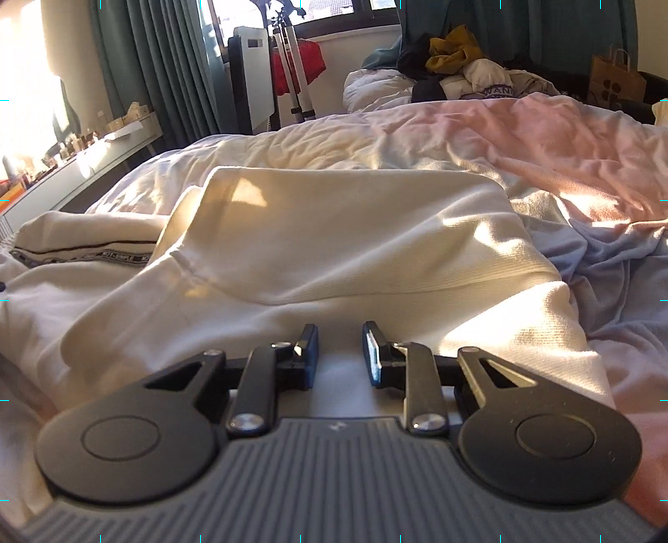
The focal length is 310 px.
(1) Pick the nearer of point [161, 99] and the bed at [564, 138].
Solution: In this photo, of point [161, 99] and the bed at [564, 138], the one closer to the camera is the bed at [564, 138].
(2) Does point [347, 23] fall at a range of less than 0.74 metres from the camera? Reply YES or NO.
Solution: NO
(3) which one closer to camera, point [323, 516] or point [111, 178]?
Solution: When point [323, 516] and point [111, 178] are compared by distance to the camera, the closer is point [323, 516].
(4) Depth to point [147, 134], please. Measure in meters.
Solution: From the viewpoint of this photo, point [147, 134] is 1.42 metres away.
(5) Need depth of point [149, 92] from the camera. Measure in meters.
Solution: The camera's distance to point [149, 92] comes out to 1.44 metres.
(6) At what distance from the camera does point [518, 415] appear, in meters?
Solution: From where the picture was taken, point [518, 415] is about 0.05 metres away.
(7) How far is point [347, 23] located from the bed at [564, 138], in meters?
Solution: As the crow flies, point [347, 23] to the bed at [564, 138] is 1.51 metres.
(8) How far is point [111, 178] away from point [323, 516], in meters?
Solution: The direct distance between point [111, 178] and point [323, 516] works out to 2.12 metres.
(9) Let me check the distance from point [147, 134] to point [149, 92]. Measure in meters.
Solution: Between point [147, 134] and point [149, 92], the distance is 0.33 metres.
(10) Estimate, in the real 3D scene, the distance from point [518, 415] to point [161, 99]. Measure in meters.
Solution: The vector from point [518, 415] to point [161, 99] has a length of 2.09 metres.
